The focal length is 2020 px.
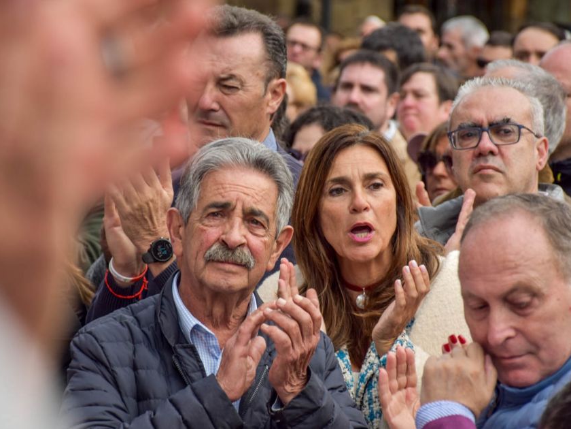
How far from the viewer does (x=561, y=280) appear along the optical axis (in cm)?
572

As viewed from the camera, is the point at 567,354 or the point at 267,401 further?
the point at 267,401

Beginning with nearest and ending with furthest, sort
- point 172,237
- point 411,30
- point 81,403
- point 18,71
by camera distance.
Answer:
point 18,71 < point 81,403 < point 172,237 < point 411,30

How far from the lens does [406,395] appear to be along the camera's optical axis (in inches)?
276

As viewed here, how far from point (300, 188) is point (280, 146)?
2165 millimetres

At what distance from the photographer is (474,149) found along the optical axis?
32.4ft

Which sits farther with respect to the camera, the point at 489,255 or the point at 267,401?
the point at 267,401

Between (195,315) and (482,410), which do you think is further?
(195,315)

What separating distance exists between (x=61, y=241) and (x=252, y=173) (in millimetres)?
6574

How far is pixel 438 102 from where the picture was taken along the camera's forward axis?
17.0 meters

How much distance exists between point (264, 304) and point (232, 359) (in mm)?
892

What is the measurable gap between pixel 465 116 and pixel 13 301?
879 centimetres

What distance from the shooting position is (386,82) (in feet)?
55.8

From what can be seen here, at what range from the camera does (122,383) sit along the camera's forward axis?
693cm

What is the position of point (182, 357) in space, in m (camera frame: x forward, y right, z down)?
(7.06, -0.36, 0.50)

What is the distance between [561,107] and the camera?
10833mm

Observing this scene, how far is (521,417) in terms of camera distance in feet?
18.3

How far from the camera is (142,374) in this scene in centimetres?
701

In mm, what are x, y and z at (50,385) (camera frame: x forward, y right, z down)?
(1502, -175, 127)

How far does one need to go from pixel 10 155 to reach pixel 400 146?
15141 mm

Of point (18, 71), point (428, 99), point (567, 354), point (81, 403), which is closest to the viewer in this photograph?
point (18, 71)

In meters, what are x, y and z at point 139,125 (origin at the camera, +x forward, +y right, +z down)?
(1.48, -0.11, -0.07)

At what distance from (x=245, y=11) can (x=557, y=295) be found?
613 cm
